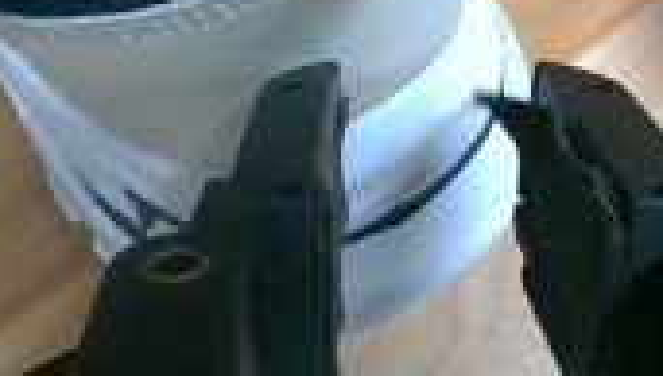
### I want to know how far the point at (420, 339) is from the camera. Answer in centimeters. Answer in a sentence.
The camera is separated from the point at (420, 339) by 15.7 cm.

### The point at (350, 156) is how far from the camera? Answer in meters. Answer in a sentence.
In camera coordinates, the point at (350, 156) has a depth of 0.135 m.

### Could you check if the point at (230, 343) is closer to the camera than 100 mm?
Yes.

